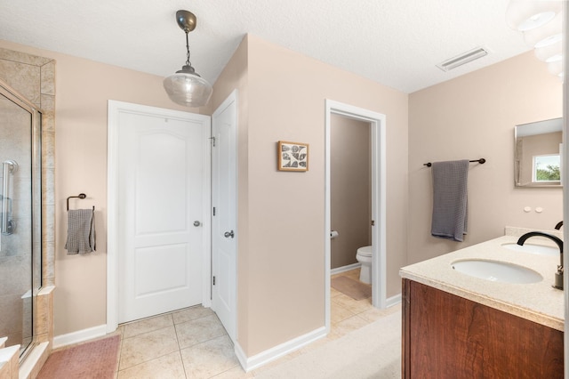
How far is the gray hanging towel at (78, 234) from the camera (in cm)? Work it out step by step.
Opposite edges: (80, 208), (80, 254)
Physical size: about 38.1 cm
Size in pixels = 254 - 208 = 46 px
Focal length: about 230 px
Depth = focal length * physical size / size in pixels = 230 * 38.1 / 46 = 190.5 cm
